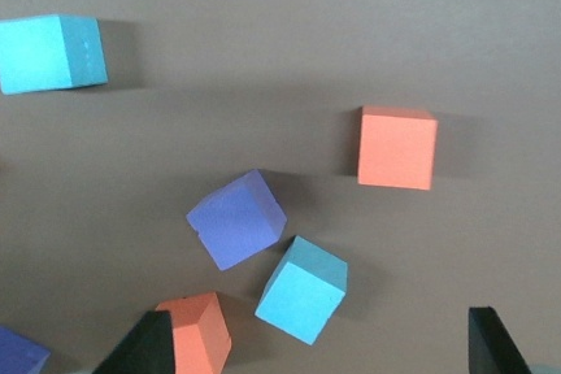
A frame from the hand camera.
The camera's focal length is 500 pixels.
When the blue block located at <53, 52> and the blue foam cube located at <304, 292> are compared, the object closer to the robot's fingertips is the blue foam cube.
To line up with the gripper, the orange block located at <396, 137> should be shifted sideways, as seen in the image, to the left.
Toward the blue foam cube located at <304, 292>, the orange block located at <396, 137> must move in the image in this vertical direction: down.
